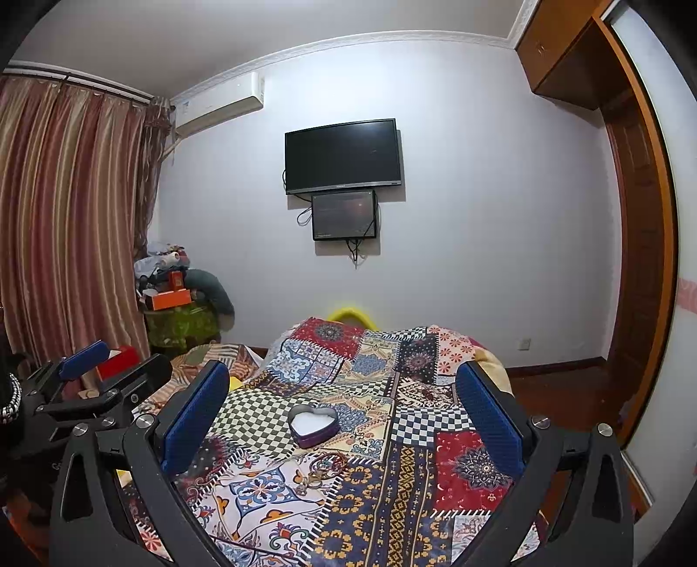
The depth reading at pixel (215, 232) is 189 cm.
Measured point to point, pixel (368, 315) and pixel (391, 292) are 21 cm apart.
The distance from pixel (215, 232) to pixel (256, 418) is 174 cm.
